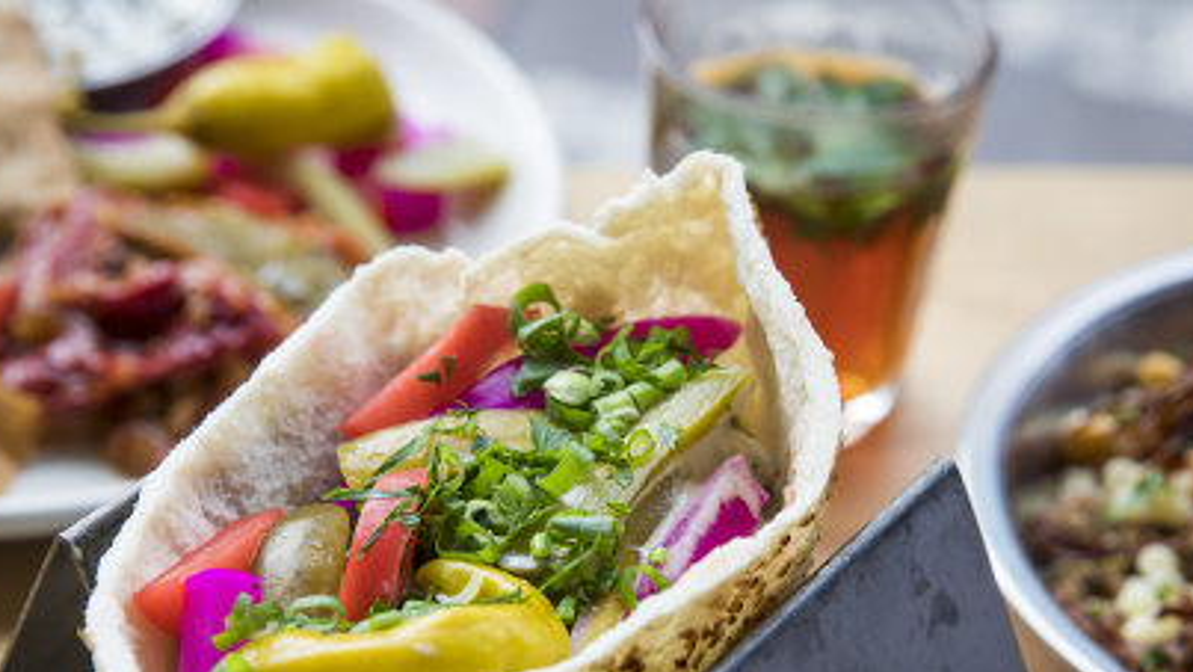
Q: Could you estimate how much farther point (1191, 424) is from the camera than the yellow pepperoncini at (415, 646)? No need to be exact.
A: 7 in
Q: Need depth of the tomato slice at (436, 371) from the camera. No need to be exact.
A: 17 in
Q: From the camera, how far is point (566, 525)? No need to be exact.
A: 15 in
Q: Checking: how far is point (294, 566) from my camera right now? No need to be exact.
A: 16 in
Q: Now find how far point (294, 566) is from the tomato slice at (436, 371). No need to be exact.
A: 2 in
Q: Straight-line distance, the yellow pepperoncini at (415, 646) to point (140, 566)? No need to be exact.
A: 2 in
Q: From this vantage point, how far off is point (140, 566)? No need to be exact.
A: 15 in
